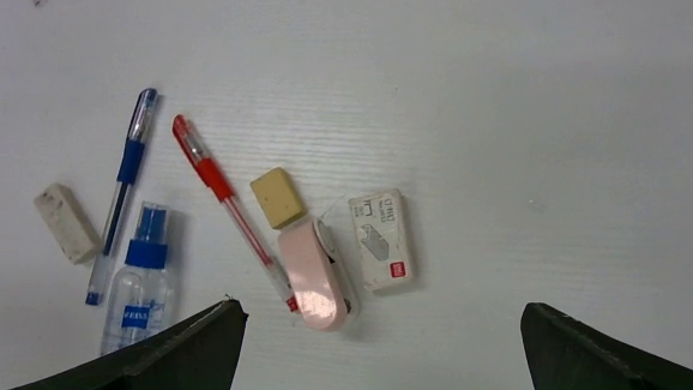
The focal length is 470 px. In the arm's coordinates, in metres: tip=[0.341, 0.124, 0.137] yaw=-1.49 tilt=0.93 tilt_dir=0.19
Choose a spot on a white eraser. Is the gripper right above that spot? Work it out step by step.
White eraser: at (73, 231)
Going straight down, the gripper lands at: (415, 297)
Gap right in the image ~ -0.224 m
Gap up in the image ~ 0.043 m
Image right, in the arm's axes = (cos(yaw), sin(yaw)) = (cos(-1.49), sin(-1.49)) = (0.081, -0.997)
Image up, in the arm's axes = (-sin(yaw), cos(yaw)) = (0.997, 0.081)
Move = gap right * image right + gap up * image up = -0.224 * (0.081, -0.997) + 0.043 * (0.997, 0.081) = (0.025, 0.227) m
Target = tip + move = (0.341, 0.124) + (0.025, 0.227) = (0.366, 0.351) m
Length of the move = sqrt(0.025**2 + 0.227**2) = 0.228 m
Lined up (within 0.02 m)? 0.228 >= 0.02, so no
